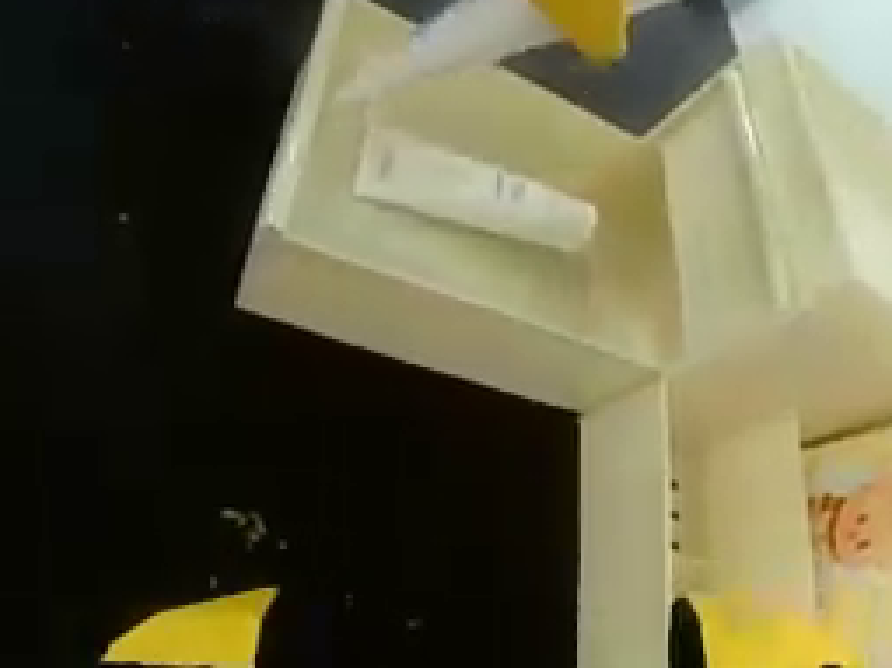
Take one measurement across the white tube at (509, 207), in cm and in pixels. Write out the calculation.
Actual span: about 11.3 cm
Endpoints: (361, 158), (593, 235)
Span in pixels = sqrt((593 - 361)^2 + (235 - 158)^2) = 244 px
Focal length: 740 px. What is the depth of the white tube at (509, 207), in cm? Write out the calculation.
Depth = focal length * actual span / span in pixels = 740 * 11.3 / 244 = 34.3 cm
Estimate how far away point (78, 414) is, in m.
0.207
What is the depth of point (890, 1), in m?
0.504
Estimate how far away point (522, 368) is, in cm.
29.4
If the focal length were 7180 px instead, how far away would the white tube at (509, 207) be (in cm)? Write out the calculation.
Depth = focal length * actual span / span in pixels = 7180 * 11.3 / 244 = 332.5 cm
